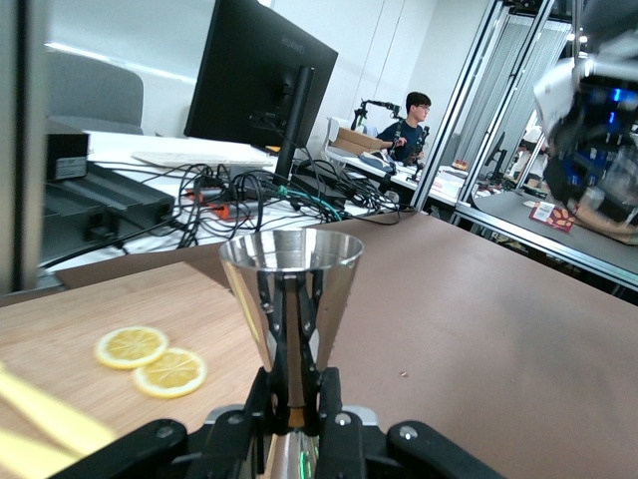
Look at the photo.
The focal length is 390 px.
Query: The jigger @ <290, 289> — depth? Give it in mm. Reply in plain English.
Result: The distance from the camera to the jigger @ <290, 289> is 106mm.
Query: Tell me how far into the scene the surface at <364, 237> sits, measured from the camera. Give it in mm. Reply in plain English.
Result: Seen from the camera, the surface at <364, 237> lies at a depth of 927mm.
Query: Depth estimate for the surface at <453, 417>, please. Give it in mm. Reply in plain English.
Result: The image puts the surface at <453, 417> at a depth of 422mm.
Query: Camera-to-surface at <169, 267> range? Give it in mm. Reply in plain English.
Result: Seen from the camera, the surface at <169, 267> lies at a depth of 498mm.
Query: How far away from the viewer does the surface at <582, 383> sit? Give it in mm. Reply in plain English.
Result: The surface at <582, 383> lies at roughly 581mm from the camera.
